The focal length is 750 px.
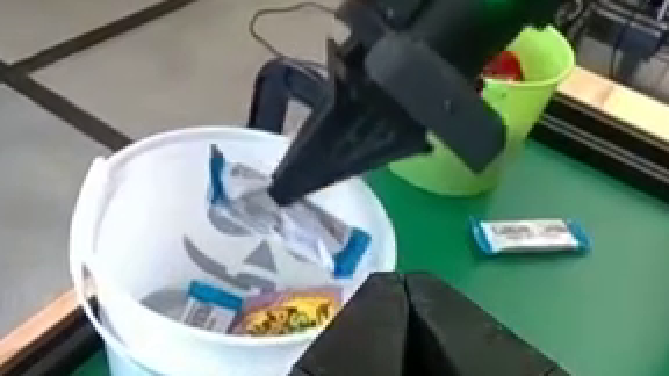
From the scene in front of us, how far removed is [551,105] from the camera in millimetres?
713

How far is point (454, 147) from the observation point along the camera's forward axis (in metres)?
0.268

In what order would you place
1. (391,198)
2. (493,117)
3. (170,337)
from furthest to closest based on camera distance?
(391,198) > (170,337) > (493,117)

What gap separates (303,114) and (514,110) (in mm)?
184

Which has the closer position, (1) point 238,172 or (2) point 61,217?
(1) point 238,172

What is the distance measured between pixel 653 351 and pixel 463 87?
12.74 inches

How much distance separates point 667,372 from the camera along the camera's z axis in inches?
19.11

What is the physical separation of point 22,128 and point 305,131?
172.8 cm

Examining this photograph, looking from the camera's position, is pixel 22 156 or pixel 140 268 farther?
pixel 22 156

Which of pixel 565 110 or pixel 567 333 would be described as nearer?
pixel 567 333

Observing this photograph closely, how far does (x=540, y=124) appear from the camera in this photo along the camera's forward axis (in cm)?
67.1

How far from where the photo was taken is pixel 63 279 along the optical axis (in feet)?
5.045

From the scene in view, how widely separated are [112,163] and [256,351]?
123 mm

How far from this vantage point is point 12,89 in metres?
2.003

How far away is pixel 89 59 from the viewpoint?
2179 millimetres

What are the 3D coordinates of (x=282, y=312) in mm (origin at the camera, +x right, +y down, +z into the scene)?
(-29, 69, 421)

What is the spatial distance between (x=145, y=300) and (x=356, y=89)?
0.188m

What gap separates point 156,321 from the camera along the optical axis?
0.300 meters

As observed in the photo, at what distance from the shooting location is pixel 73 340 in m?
0.402

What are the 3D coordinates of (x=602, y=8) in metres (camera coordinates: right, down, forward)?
(0.915, -0.615, 2.549)

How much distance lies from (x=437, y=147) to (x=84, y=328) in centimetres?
28.3

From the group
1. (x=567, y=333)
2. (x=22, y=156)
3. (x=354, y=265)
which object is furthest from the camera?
(x=22, y=156)

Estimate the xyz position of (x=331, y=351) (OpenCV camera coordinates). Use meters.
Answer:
(0.000, 0.017, 0.078)
